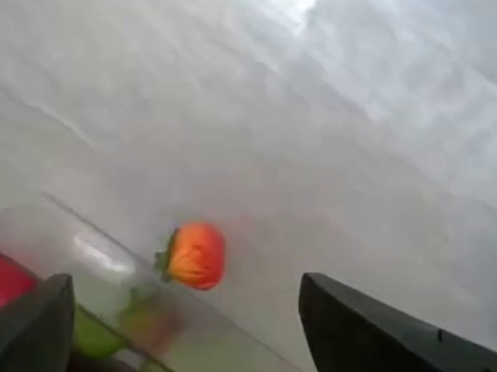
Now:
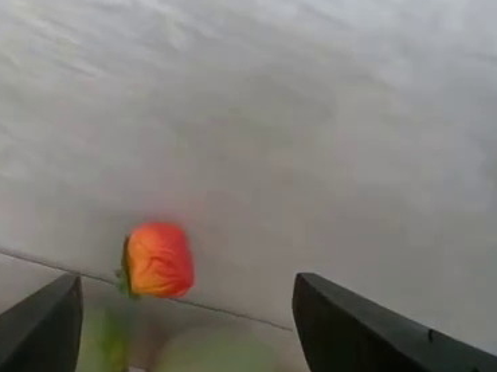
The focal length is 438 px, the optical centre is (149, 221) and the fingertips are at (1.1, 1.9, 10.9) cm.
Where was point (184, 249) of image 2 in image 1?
[221, 250]
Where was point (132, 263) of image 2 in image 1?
[176, 247]
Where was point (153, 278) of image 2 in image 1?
[189, 264]
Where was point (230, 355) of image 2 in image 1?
[227, 357]
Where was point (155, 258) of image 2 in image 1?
[196, 247]
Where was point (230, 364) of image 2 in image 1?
[225, 364]
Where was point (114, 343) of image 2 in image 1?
[131, 317]
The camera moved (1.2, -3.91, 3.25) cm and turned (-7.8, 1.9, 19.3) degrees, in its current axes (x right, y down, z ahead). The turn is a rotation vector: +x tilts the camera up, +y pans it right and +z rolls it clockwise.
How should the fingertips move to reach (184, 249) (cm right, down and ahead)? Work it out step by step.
Same point in image 1: (221, 250)
Lens distortion: small
Without the rotation = (221, 250) rotated by (7.8, -1.9, -19.3) degrees = (202, 168)
Parallax in y = 168 - 249 = -81 px
Pixels from centre = 168 - 221 = -53 px
Depth = (focal length × move down - pixels from centre × move ahead) / parallax = (438 × (-3.91) - (-53) × 3.25) / (-81) = (-1712.58 - (-172.25)) / (-81) = -1540.33 / (-81) = 19.0 cm
Right of the camera = (x - centre x) × depth / focal length = (184 - 149) × 19.0 / 438 = 1.5 cm
Down from the camera = (y - centre y) × depth / focal length = (249 - 221) × 19.0 / 438 = 1.2 cm
From the fingertips = (right, down, depth) - fingertips = (1.5, 1.2, 19.0) - (1.1, 1.9, 10.9) = (0.4, -0.7, 8.1) cm
Between the fingers? no
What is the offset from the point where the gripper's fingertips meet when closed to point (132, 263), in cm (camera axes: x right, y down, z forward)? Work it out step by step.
Same point in image 1: (176, 247)
Lens distortion: small
Without the rotation = (176, 247) rotated by (7.8, -1.9, -19.3) degrees = (159, 180)
Parallax in y = 180 - 263 = -83 px
Pixels from centre = 180 - 221 = -41 px
Depth = (focal length × move down - pixels from centre × move ahead) / parallax = (438 × (-3.91) - (-41) × 3.25) / (-83) = (-1712.58 - (-133.25)) / (-83) = -1579.33 / (-83) = 19.0 cm
Right of the camera = (x - centre x) × depth / focal length = (132 - 149) × 19.0 / 438 = -0.7 cm
Down from the camera = (y - centre y) × depth / focal length = (263 - 221) × 19.0 / 438 = 1.8 cm
From the fingertips = (right, down, depth) - fingertips = (-0.7, 1.8, 19.0) - (1.1, 1.9, 10.9) = (-1.8, -0.1, 8.1) cm
Between the fingers? no
